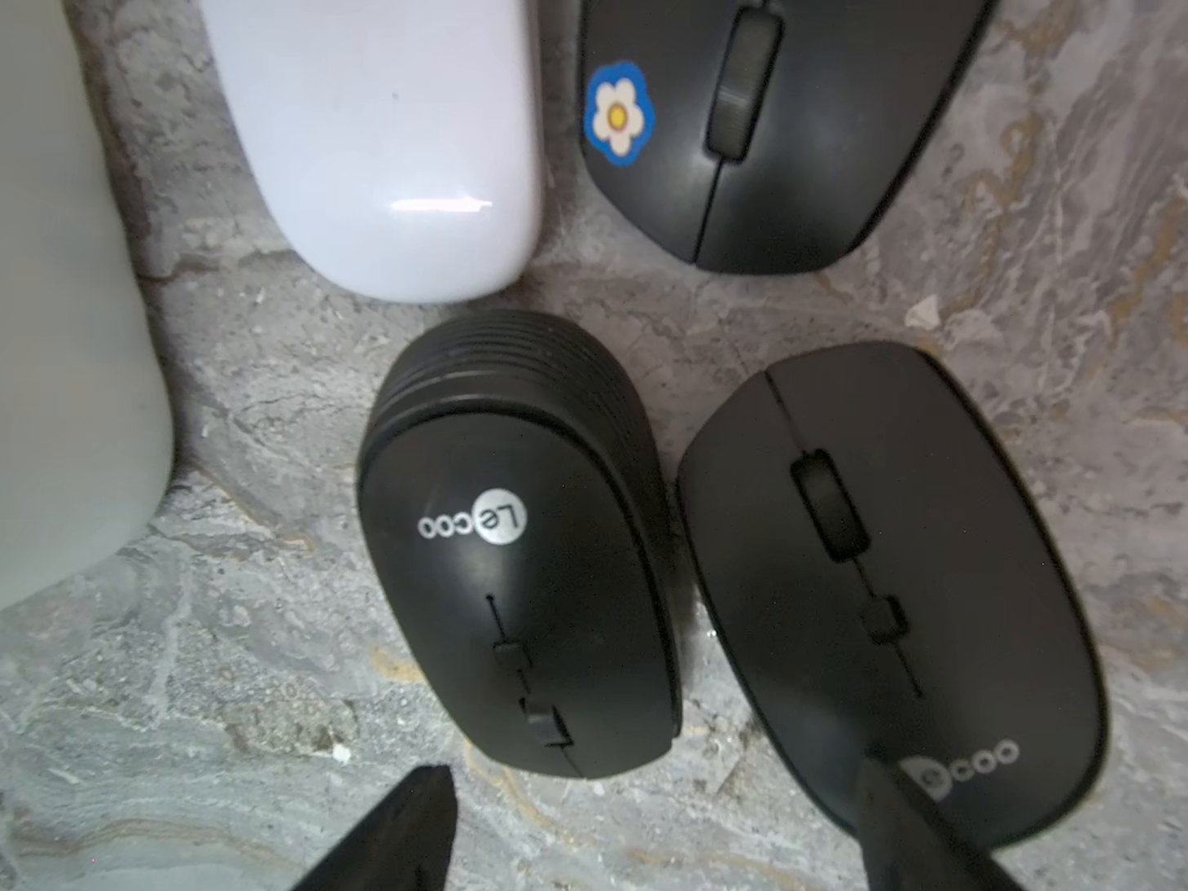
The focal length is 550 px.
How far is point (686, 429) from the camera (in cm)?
11.7
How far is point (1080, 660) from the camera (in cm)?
8.8
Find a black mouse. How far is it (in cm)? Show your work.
Location: (889, 595)
Opposite edges: (740, 680), (1044, 528)
Span in the image = √((1044 − 740)² + (680 − 528)²) = 340 px
Actual span ≈ 5.6 cm
Distance = focal length × actual span ÷ span in the image = 550 × 5.6 ÷ 340 = 9.1 cm
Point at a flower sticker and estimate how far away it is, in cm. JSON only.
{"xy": [618, 116], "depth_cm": 8.7}
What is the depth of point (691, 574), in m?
0.126
